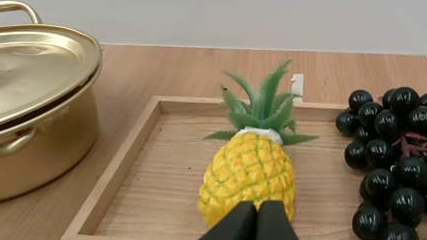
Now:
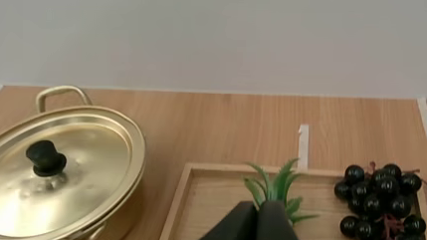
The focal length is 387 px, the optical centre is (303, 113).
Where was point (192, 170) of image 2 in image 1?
[160, 103]
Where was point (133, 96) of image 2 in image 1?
[102, 49]
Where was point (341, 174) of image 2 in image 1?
[344, 106]
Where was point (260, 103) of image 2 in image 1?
[247, 55]
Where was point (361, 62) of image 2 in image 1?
[363, 5]
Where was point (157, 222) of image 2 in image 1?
[110, 160]
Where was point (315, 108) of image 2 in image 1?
[310, 60]
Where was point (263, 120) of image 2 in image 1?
[250, 69]
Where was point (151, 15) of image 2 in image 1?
out of view
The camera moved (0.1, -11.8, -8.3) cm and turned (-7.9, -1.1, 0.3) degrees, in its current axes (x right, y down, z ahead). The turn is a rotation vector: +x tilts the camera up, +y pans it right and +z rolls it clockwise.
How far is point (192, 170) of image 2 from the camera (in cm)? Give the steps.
Match in image 1: (160, 103)
Lens distortion: small
With the camera's turn undone = (160, 103) rotated by (7.9, 1.1, -0.3) degrees = (166, 50)
Disparity in y = 50 - 170 = -120 px
Pixels from centre = 50 - 113 = -63 px
Depth = (focal length · move down - pixels from centre · move ahead) / disparity = (387 · (-11.8) - (-63) · (-8.3)) / (-120) = (-4566.6 - 522.9) / (-120) = -5089.5 / (-120) = 42.4 cm
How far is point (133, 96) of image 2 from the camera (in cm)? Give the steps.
Match in image 1: (102, 49)
Lens distortion: small
With the camera's turn undone = (102, 49) rotated by (7.9, 1.1, -0.3) degrees = (104, -5)
Disparity in y = -5 - 96 = -101 px
Pixels from centre = -5 - 113 = -118 px
Depth = (focal length · move down - pixels from centre · move ahead) / disparity = (387 · (-11.8) - (-118) · (-8.3)) / (-101) = (-4566.6 - 979.4) / (-101) = -5546 / (-101) = 54.9 cm
